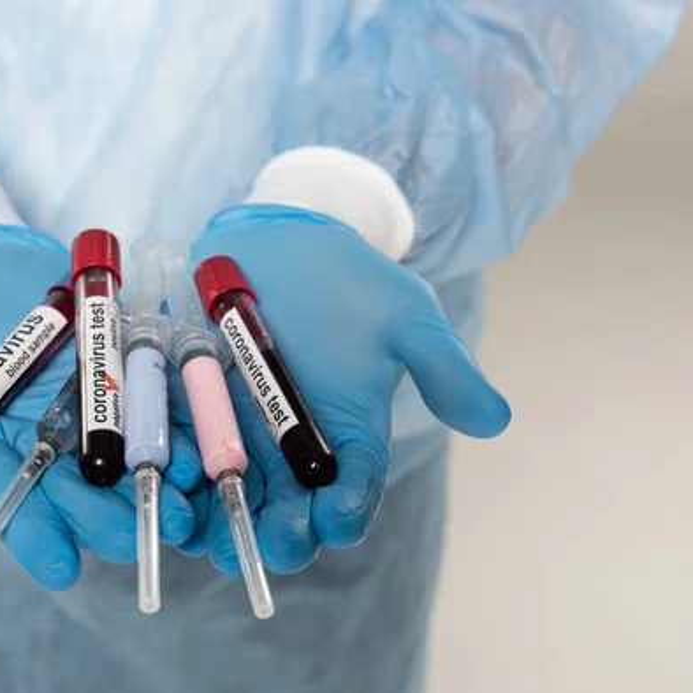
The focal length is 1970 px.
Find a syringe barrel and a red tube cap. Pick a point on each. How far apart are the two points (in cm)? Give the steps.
Syringe barrel: at (146, 408), depth ≈ 68.5 cm
Red tube cap: at (220, 280), depth ≈ 73.1 cm
Gap in the image plane ≈ 5.3 cm
Depth gap = 73.1 − 68.5 = 4.6 cm
Straight-line distance = √(gap in the image plane² + depth gap²) = √(5.3² + 4.6²) = 7.0 cm
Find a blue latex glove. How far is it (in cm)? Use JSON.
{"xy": [336, 372], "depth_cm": 70.7}
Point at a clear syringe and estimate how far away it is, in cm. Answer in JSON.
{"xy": [215, 417], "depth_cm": 68.0}
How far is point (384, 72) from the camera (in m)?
0.776
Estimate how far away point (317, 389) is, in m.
0.703
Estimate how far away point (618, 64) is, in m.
0.800
